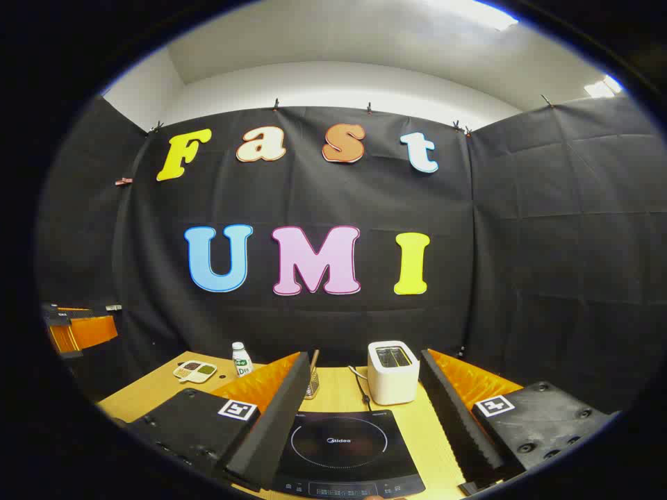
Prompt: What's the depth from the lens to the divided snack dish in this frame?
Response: 635 millimeters.

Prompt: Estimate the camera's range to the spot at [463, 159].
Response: 1114 millimeters.

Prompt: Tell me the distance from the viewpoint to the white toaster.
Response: 492 millimeters.

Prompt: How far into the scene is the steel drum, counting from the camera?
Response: No steel drum in view.

